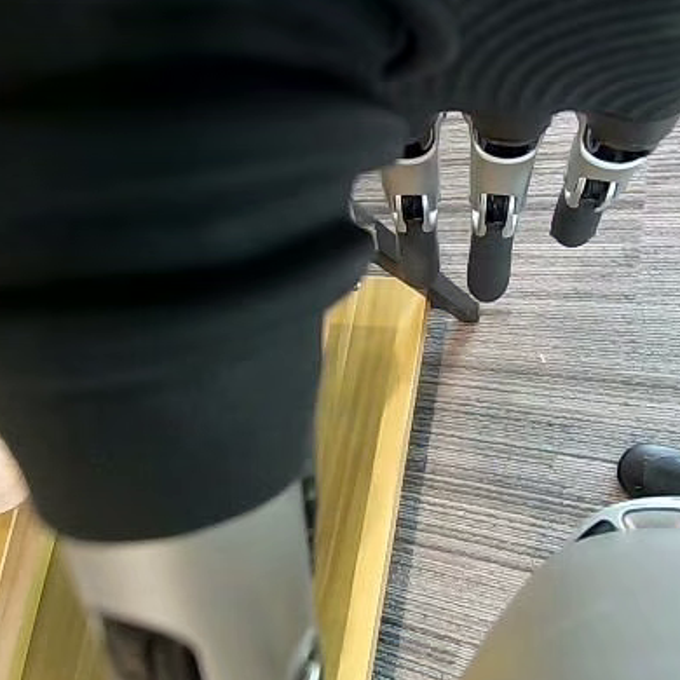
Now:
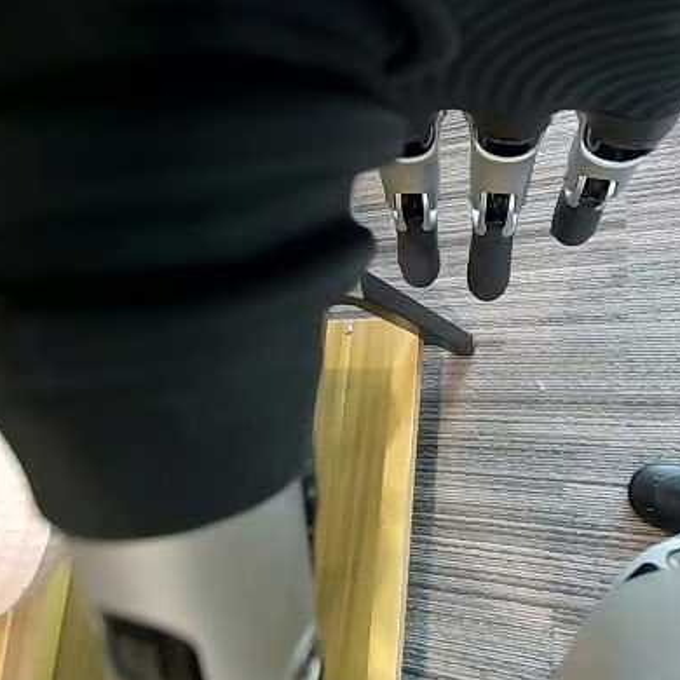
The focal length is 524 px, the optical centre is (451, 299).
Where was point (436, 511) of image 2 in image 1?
[427, 472]
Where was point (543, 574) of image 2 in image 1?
[525, 540]
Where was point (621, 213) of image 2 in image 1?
[639, 193]
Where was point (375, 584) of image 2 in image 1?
[363, 535]
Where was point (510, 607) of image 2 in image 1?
[490, 568]
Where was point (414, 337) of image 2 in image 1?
[421, 298]
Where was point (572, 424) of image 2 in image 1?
[569, 399]
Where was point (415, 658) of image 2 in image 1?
[394, 608]
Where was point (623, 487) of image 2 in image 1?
[613, 463]
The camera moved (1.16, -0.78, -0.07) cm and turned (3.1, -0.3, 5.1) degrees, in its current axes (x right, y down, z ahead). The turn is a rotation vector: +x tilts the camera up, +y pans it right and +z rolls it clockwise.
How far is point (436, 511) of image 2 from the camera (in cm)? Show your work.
Match in image 1: (427, 472)
Lens distortion: small
Corrected for the turn = (427, 472) rotated by (-3.1, 0.3, -5.1) degrees = (446, 505)
Parallax in x = 446 − 436 = 10 px
Pixels from centre = 446 − 451 = -5 px
Depth = (focal length × move right − pixels from centre × move ahead) / parallax = (524 × 1.16 − (-5) × (-0.07)) / 10 = (607.84 − 0.35) / 10 = 607.49 / 10 = 60.7 cm
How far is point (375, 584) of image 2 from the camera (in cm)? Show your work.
Match in image 1: (363, 535)
Lens distortion: small
Corrected for the turn = (363, 535) rotated by (-3.1, 0.3, -5.1) degrees = (387, 577)
Parallax in x = 387 − 375 = 12 px
Pixels from centre = 387 − 451 = -64 px
Depth = (focal length × move right − pixels from centre × move ahead) / parallax = (524 × 1.16 − (-64) × (-0.07)) / 12 = (607.84 − 4.48) / 12 = 603.36 / 12 = 50.3 cm
